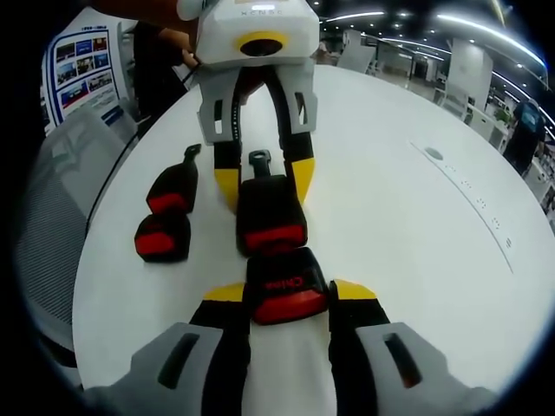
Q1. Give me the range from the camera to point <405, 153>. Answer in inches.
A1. roughly 10.1 inches

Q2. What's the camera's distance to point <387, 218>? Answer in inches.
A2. roughly 6.6 inches

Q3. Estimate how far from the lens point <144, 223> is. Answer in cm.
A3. roughly 13.5 centimetres

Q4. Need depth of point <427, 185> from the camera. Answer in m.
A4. roughly 0.202 metres

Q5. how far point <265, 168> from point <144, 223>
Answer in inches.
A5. roughly 5.8 inches

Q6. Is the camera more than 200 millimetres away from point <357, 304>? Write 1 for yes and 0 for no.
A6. 0

